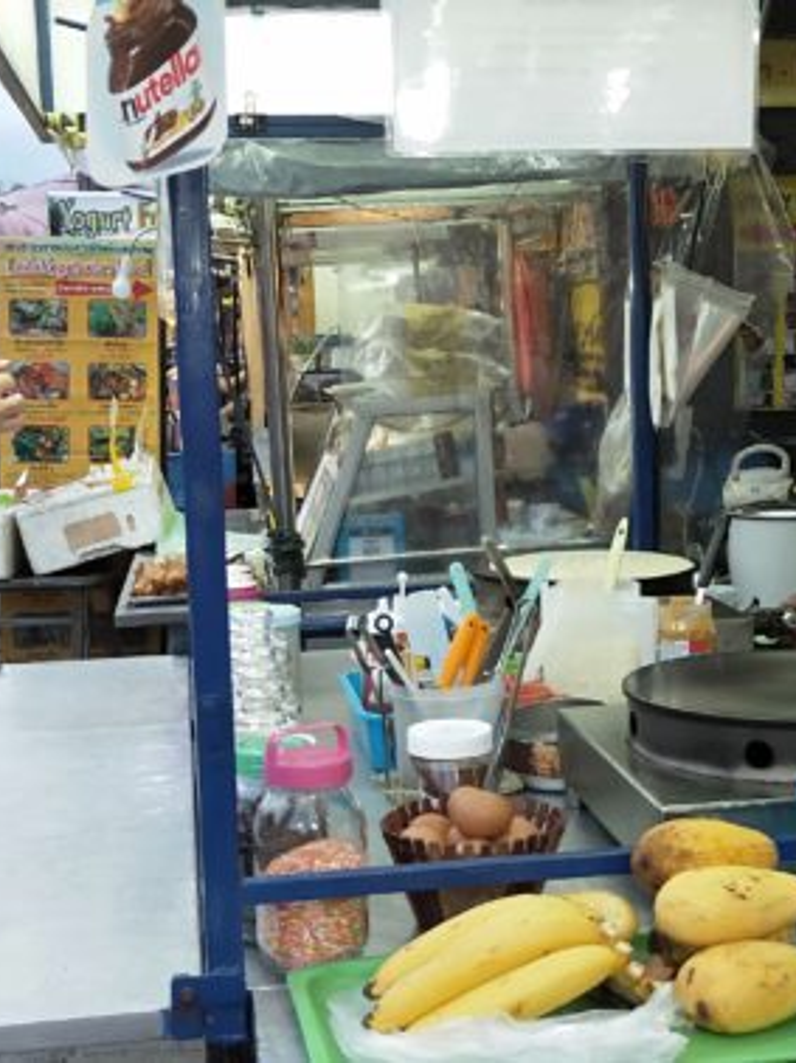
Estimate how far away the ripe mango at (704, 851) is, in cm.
165.1
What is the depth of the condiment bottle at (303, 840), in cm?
180.9
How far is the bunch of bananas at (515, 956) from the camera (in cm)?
147.1
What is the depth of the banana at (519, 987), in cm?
143.8
